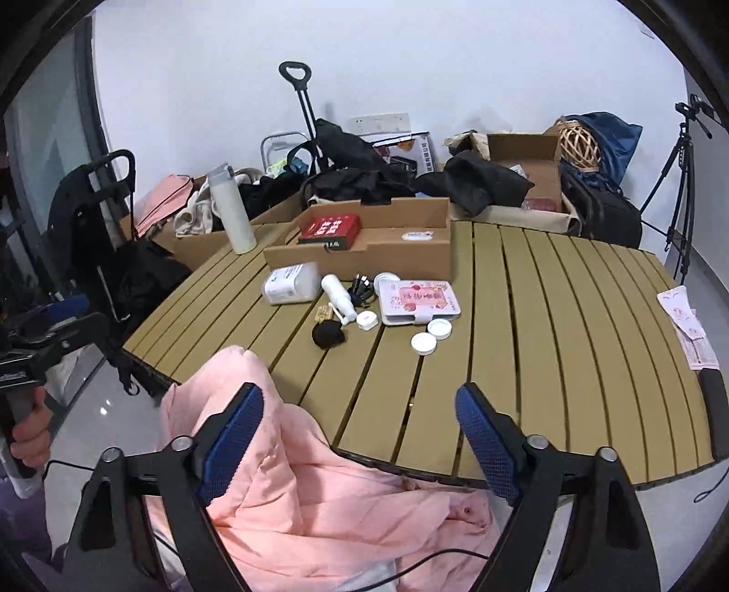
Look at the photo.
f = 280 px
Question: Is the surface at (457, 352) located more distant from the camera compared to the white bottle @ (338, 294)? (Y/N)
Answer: N

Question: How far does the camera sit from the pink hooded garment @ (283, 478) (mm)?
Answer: 176 millimetres

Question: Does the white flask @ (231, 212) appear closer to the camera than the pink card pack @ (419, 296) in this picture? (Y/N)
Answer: N

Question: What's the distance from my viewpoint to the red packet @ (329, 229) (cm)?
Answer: 56.1 centimetres

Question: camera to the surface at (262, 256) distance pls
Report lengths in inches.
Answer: 23.8 inches

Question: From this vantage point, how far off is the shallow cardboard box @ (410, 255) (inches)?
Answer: 15.8 inches

